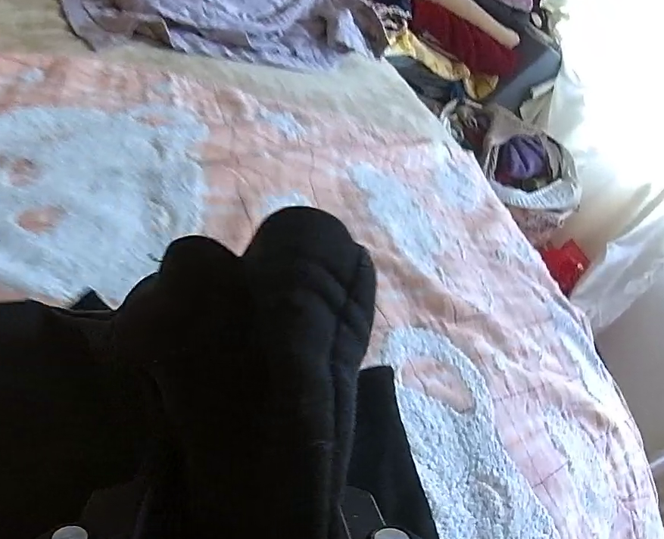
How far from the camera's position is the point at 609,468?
0.393 meters

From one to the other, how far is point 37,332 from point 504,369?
1.165 ft

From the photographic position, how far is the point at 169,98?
1.305 ft

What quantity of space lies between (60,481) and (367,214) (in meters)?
0.345

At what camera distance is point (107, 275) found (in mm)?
241

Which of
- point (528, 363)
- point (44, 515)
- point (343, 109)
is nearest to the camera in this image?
point (44, 515)

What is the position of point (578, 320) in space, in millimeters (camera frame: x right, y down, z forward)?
(324, 52, 545)

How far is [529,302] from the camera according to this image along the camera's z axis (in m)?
0.497

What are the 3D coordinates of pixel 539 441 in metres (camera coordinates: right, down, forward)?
(0.182, 0.135, 0.349)

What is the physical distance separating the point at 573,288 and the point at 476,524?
1412 mm

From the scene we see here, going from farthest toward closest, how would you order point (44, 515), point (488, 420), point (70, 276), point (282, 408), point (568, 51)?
point (568, 51)
point (488, 420)
point (70, 276)
point (44, 515)
point (282, 408)

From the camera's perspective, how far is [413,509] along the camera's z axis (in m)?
0.210

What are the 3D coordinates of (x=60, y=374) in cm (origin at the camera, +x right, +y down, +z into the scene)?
(-10.2, 3.8, 15.2)

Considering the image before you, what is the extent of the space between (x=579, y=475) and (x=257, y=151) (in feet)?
1.346

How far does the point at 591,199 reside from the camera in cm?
154.3

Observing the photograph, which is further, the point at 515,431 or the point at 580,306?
the point at 580,306

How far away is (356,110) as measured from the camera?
0.620 m

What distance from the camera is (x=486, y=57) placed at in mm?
1567

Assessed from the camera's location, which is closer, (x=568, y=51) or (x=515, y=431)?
(x=515, y=431)

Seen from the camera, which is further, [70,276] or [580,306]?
[580,306]

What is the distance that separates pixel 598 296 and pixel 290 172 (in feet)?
4.688

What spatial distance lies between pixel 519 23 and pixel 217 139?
171.5cm

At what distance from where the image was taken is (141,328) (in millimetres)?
103
